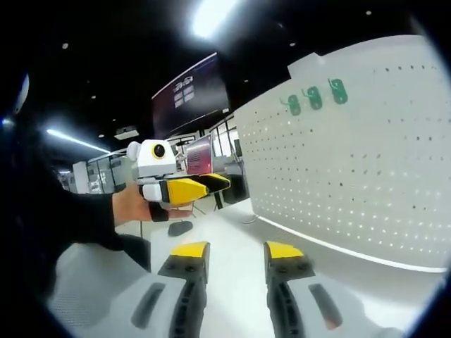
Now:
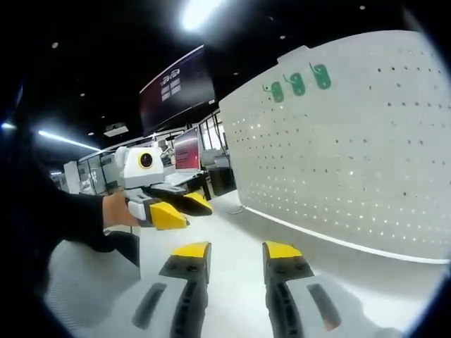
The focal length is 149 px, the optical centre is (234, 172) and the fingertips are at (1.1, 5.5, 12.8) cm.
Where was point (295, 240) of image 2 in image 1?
[306, 249]
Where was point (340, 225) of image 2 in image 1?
[351, 236]
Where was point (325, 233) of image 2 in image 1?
[336, 244]
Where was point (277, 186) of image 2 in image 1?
[291, 197]
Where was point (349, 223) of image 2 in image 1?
[359, 234]
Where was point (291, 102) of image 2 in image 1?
[307, 115]
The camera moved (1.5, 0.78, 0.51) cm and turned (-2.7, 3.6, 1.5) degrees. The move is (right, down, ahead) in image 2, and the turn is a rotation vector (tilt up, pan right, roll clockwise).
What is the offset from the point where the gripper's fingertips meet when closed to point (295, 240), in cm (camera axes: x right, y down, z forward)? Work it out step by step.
Match in image 1: (306, 249)
Lens distortion: too large to triangulate
Depth by eye ~ 28.8 cm
Right of the camera ~ 13.7 cm
Down from the camera ~ 15.0 cm
From the fingertips = (right, down, depth) - fingertips = (13.7, 15.0, 28.8) - (1.1, 5.5, 12.8) = (12.6, 9.5, 16.0) cm
Between the fingers? no
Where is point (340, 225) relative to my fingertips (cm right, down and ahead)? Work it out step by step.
Match in image 1: (351, 236)
Lens distortion: too large to triangulate
Depth by eye ~ 21.9 cm
Right of the camera ~ 20.3 cm
Down from the camera ~ 10.2 cm
From the fingertips = (right, down, depth) - fingertips = (20.3, 10.2, 21.9) - (1.1, 5.5, 12.8) = (19.2, 4.7, 9.1) cm
Between the fingers? no
